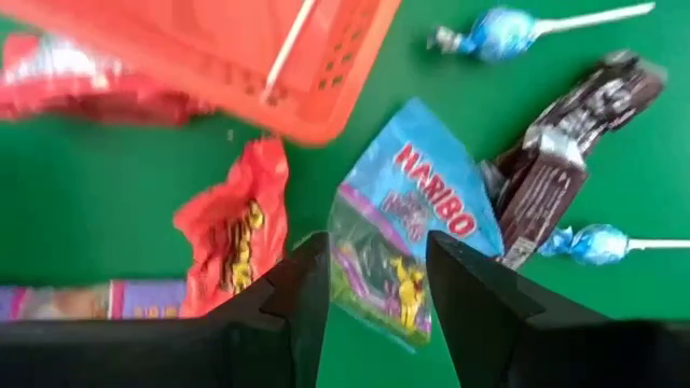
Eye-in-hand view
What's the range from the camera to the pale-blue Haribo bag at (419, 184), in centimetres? 14.3 centimetres
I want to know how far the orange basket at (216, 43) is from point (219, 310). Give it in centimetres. 10.8 centimetres
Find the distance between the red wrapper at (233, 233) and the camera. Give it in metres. 0.136 metres
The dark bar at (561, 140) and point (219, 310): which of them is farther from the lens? The dark bar at (561, 140)
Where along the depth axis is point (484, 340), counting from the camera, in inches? 2.8 inches
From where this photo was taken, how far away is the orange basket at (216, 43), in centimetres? 13.2 centimetres
